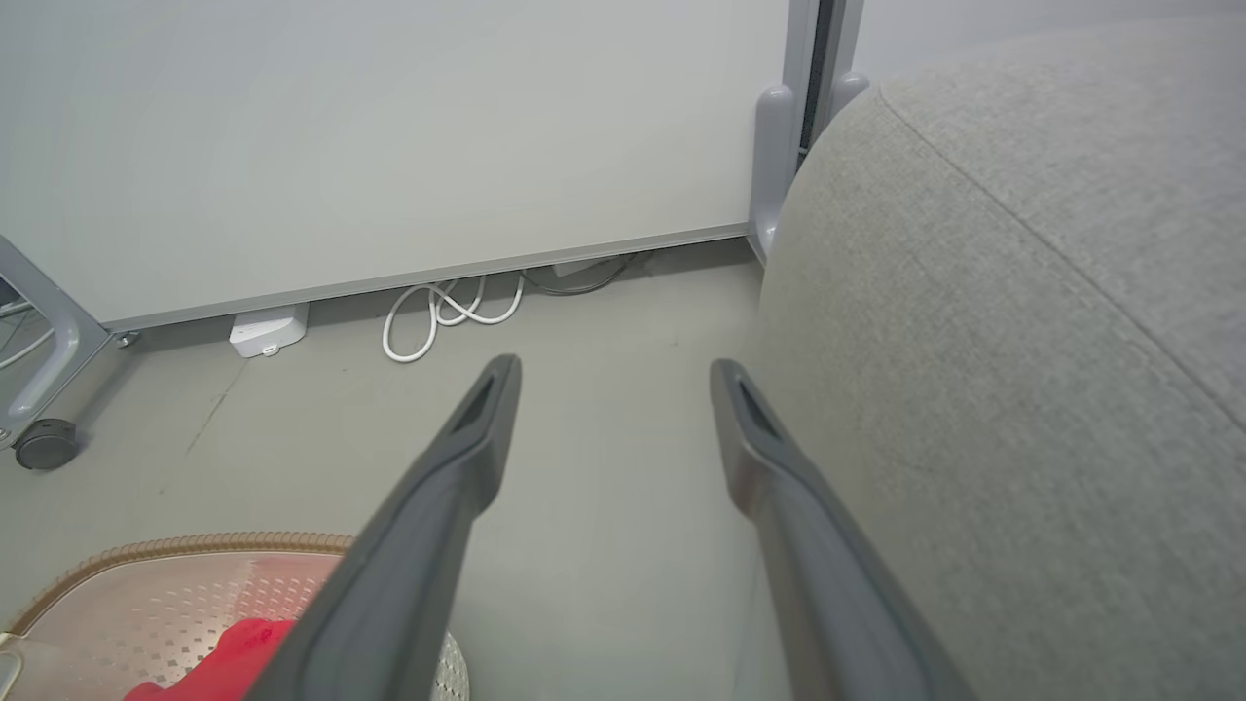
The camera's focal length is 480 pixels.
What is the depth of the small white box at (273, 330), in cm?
63.0
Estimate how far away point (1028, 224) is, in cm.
14.6
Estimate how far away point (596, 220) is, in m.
0.583
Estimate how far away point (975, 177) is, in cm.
16.9
